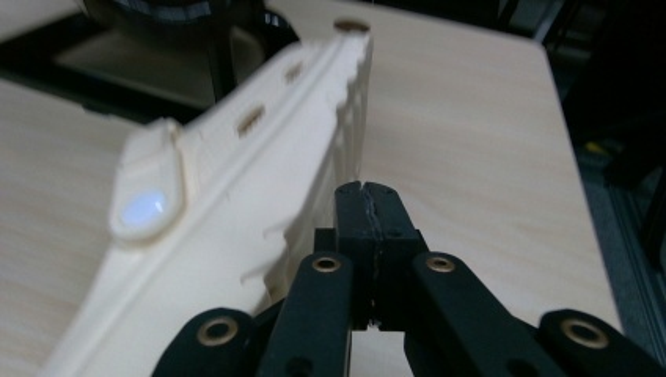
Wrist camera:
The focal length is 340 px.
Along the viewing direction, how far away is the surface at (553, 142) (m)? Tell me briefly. 0.316 m.
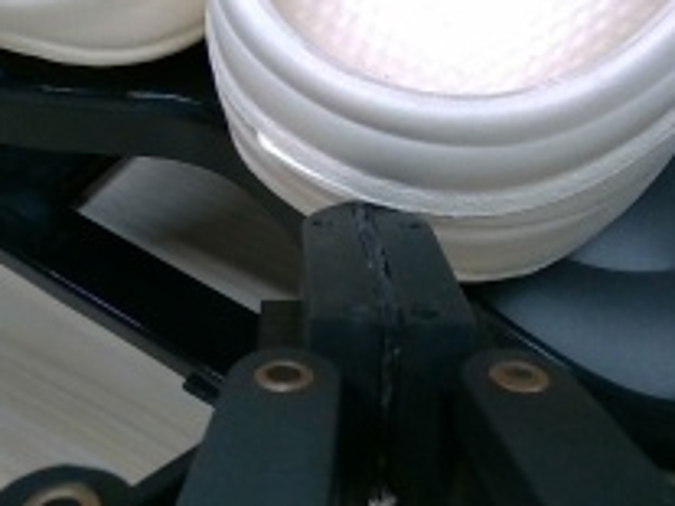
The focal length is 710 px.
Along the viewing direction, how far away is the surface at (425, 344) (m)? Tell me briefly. 0.071 m.
